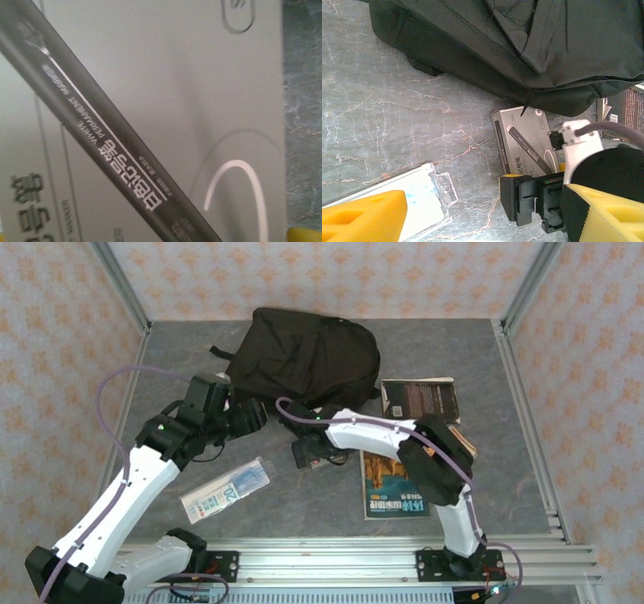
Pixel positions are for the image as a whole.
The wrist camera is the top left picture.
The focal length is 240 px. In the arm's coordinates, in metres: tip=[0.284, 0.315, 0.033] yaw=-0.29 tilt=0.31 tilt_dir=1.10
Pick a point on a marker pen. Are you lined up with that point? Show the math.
Marker pen: at (115, 149)
Spot straight below the gripper: (162, 239)
Gap right in the image ~ -0.014 m
Gap up in the image ~ 0.039 m
Image right, in the arm's axes = (cos(yaw), sin(yaw)) = (cos(-0.29), sin(-0.29)) = (0.958, -0.286)
Image up, in the arm's axes = (-sin(yaw), cos(yaw)) = (0.286, 0.958)
Move = gap right * image right + gap up * image up = -0.014 * (0.958, -0.286) + 0.039 * (0.286, 0.958) = (-0.002, 0.041) m
New position = tip + move = (0.284, 0.315) + (-0.002, 0.041) = (0.282, 0.356) m
Length of the move = sqrt((-0.002)**2 + 0.041**2) = 0.041 m
Lined up (within 0.02 m)? 0.041 >= 0.02, so no
